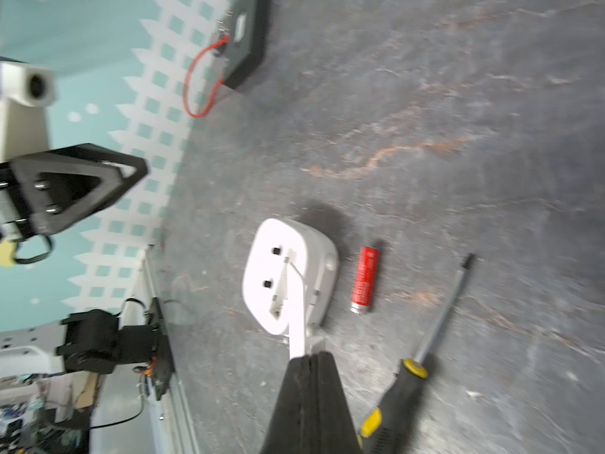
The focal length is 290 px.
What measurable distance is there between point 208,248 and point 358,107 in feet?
1.094

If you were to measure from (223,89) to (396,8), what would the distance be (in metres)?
0.410

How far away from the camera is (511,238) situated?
0.164 metres

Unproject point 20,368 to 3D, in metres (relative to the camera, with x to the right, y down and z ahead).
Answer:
(-0.420, 0.195, 0.455)

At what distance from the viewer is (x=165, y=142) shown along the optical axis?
73.8 centimetres

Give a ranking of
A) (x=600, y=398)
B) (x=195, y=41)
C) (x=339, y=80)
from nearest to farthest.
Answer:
(x=600, y=398)
(x=339, y=80)
(x=195, y=41)

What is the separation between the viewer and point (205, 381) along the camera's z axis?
0.418 metres

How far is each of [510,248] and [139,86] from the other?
77.4 centimetres

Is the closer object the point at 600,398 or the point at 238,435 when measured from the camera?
the point at 600,398

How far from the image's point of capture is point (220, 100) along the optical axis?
586 millimetres

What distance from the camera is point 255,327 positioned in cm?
34.7

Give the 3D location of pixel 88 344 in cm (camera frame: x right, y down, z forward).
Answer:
(-34.0, 17.2, 48.1)

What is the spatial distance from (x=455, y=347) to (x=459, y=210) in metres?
0.079

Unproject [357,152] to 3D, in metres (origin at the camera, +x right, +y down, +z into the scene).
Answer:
(0.052, -0.066, 0.268)

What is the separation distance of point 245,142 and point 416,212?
0.320m

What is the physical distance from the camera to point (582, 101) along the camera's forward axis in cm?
14.8

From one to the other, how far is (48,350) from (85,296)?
1.228 ft

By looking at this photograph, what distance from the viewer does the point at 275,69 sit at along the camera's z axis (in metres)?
0.422

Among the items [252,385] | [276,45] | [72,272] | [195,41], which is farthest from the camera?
[72,272]

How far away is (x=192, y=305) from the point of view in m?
0.507

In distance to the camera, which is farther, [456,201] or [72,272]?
[72,272]

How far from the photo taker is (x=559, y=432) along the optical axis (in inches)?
5.43

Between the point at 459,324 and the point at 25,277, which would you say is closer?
the point at 459,324
